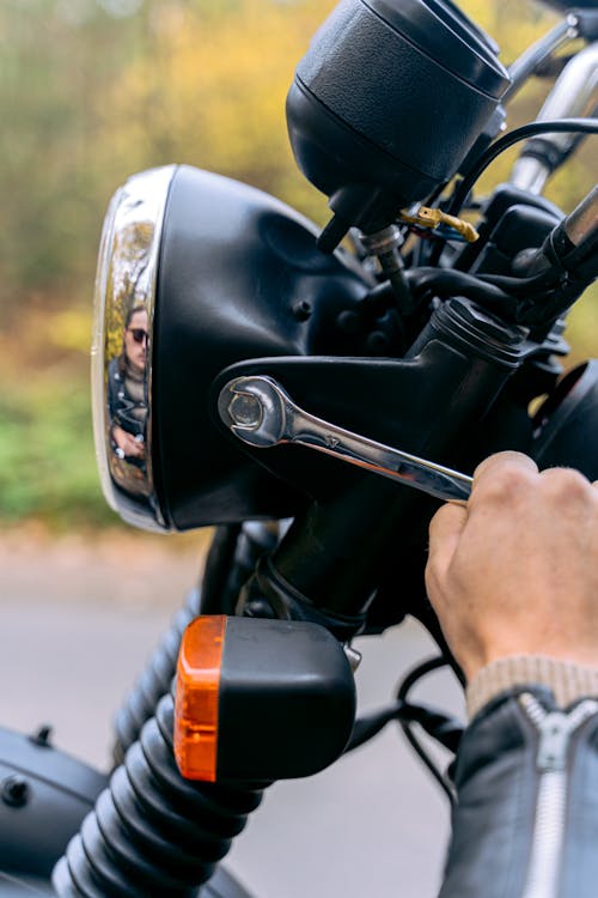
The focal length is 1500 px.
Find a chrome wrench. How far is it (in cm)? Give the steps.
Pixel: (301, 428)
Opposite edges: (220, 396), (469, 492)
Size in pixels = sqrt((469 - 220)^2 + (492 - 396)^2) = 267 px
True size ≈ 13.0 cm
Depth = focal length * true size / size in pixels = 1500 * 13.0 / 267 = 73.0 cm
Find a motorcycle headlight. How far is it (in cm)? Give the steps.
Pixel: (189, 331)
Opposite edges: (164, 528), (225, 180)
Size in pixels = sqrt((225 - 164)^2 + (528 - 180)^2) = 353 px
True size ≈ 17.9 cm
Depth = focal length * true size / size in pixels = 1500 * 17.9 / 353 = 76.1 cm
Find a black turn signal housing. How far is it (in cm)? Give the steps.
Pixel: (261, 699)
Opposite edges: (175, 709), (354, 687)
Size in pixels = sqrt((354 - 175)^2 + (709 - 687)^2) = 180 px
True size ≈ 8.4 cm
Depth = focal length * true size / size in pixels = 1500 * 8.4 / 180 = 70.0 cm
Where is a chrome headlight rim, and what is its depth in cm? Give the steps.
Pixel: (109, 309)
Opposite edges: (123, 517), (134, 176)
Size in pixels = sqrt((134 - 123)^2 + (517 - 176)^2) = 341 px
True size ≈ 17.3 cm
Depth = focal length * true size / size in pixels = 1500 * 17.3 / 341 = 76.1 cm
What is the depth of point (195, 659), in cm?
70.5
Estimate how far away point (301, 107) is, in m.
0.717
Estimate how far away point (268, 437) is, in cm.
73.4
